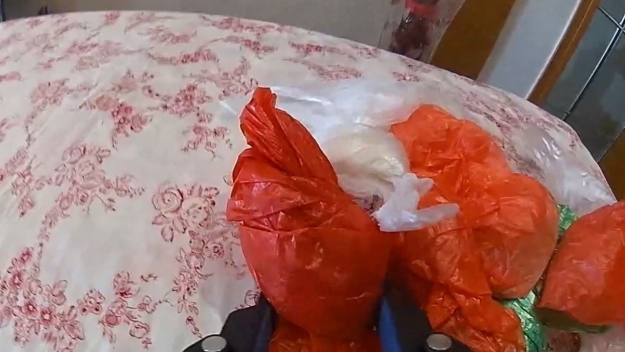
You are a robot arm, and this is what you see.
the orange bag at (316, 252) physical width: 39 millimeters
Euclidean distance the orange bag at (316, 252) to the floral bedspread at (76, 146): 173 millimeters
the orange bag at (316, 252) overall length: 74 millimeters
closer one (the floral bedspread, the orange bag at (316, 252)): The orange bag
